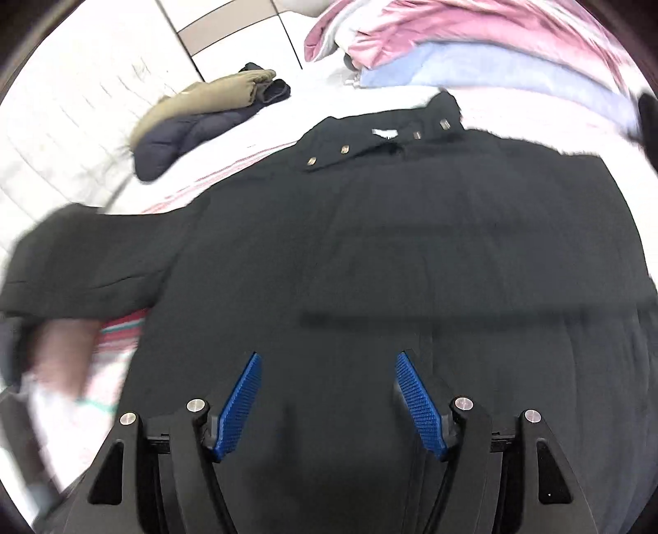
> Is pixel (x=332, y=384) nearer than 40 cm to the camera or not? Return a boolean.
True
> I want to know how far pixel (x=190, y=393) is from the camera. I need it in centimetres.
Approximately 19.9 cm
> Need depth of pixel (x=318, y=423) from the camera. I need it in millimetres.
Approximately 164 mm
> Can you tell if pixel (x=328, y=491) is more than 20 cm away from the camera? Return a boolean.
False
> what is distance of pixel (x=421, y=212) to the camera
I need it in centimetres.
Approximately 22.3 cm
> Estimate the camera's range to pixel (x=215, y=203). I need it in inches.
Approximately 13.0 in
